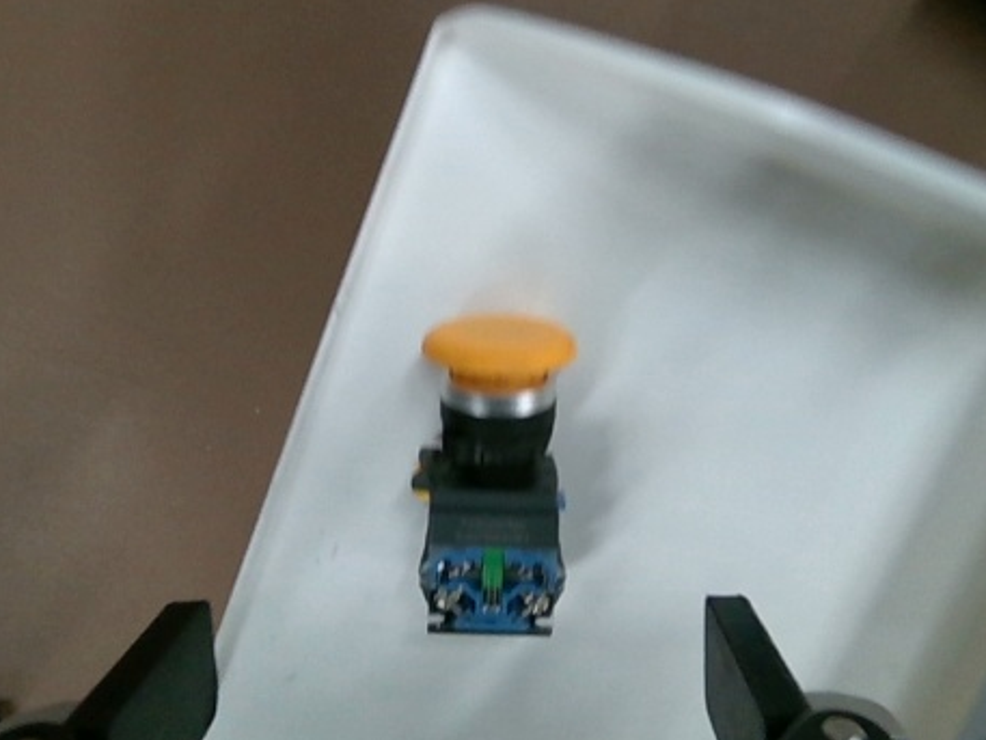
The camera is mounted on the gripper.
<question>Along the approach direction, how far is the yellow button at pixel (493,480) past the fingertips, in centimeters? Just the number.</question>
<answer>10.6</answer>
